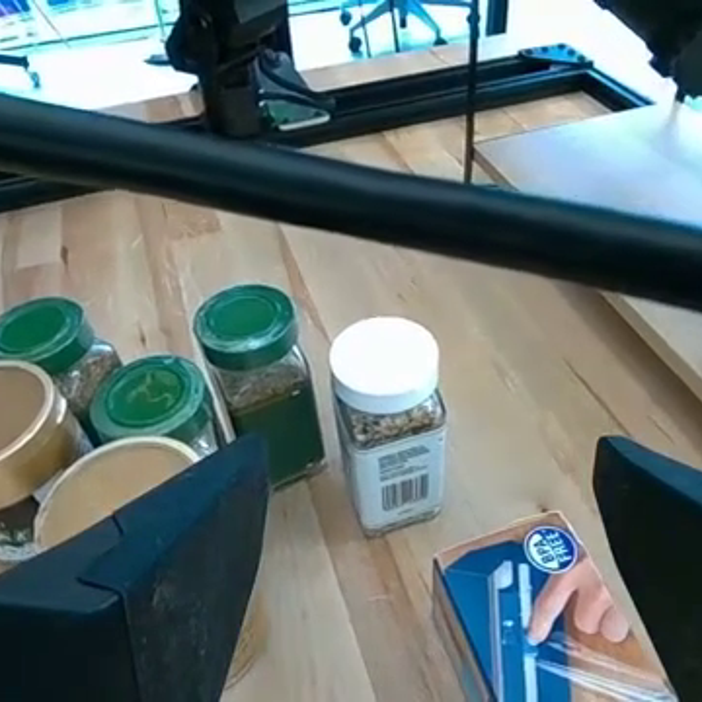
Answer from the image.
The white-lidded spice jar at (385, 351) sits 0.15 m from the gripper's fingertips.
